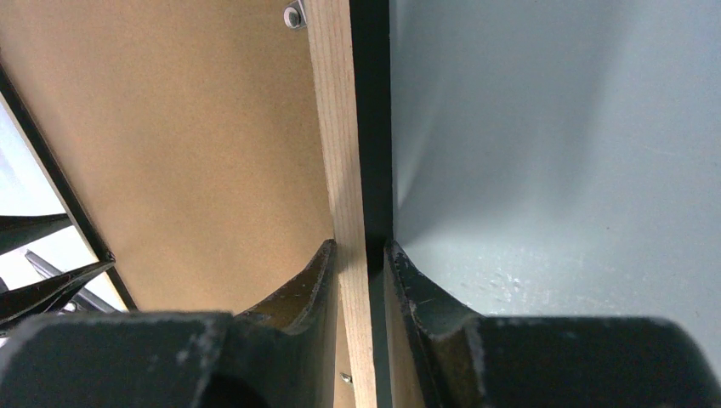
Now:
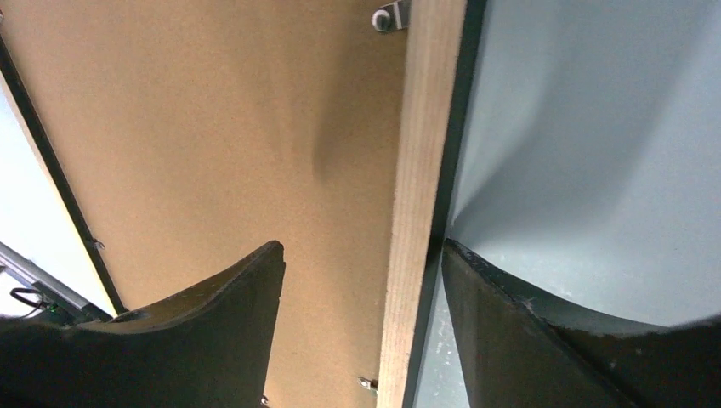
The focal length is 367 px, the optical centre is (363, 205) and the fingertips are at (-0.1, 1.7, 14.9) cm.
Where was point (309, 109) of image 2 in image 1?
[249, 111]
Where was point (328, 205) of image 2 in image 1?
[282, 203]
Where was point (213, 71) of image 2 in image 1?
[168, 80]
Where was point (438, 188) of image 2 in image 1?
[361, 180]
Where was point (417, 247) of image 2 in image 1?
[356, 239]
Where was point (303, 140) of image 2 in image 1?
[250, 142]
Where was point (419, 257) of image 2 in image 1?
[360, 250]
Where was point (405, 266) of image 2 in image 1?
[350, 259]
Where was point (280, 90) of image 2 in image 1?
[223, 94]
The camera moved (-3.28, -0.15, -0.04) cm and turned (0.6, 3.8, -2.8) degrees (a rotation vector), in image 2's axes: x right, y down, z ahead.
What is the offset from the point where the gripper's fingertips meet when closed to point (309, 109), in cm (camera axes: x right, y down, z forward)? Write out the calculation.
Same point in image 1: (249, 111)
Lens distortion: small
Without the rotation = (249, 111) rotated by (-0.6, -3.8, 2.8) degrees = (227, 107)
Disparity in x = 227 - 309 = -82 px
Pixels from centre = 227 - 363 = -136 px
Depth = (focal length * move right - pixels from centre * move ahead) / disparity = (367 * (-3.28) - (-136) * (-0.04)) / (-82) = (-1203.76 - 5.44) / (-82) = -1209.2 / (-82) = 14.7 cm
Right of the camera = (x - centre x) * depth / focal length = (309 - 363) * 14.7 / 367 = -2.2 cm
Down from the camera = (y - centre y) * depth / focal length = (109 - 205) * 14.7 / 367 = -3.8 cm
Offset = (right, down, depth) - fingertips = (-2.2, -3.8, 14.7) - (-0.1, 1.7, 14.9) = (-2.1, -5.5, -0.2) cm
Between the fingers? no
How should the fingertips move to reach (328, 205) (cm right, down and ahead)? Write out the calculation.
Same point in image 1: (282, 203)
Lens distortion: small
Without the rotation = (282, 203) rotated by (-0.6, -3.8, 2.8) degrees = (256, 202)
Disparity in x = 256 - 328 = -72 px
Pixels from centre = 256 - 363 = -107 px
Depth = (focal length * move right - pixels from centre * move ahead) / disparity = (367 * (-3.28) - (-107) * (-0.04)) / (-72) = (-1203.76 - 4.28) / (-72) = -1208.04 / (-72) = 16.8 cm
Right of the camera = (x - centre x) * depth / focal length = (328 - 363) * 16.8 / 367 = -1.6 cm
Down from the camera = (y - centre y) * depth / focal length = (205 - 205) * 16.8 / 367 = 0.0 cm
Offset = (right, down, depth) - fingertips = (-1.6, 0.0, 16.8) - (-0.1, 1.7, 14.9) = (-1.5, -1.7, 1.9) cm
Between the fingers? no
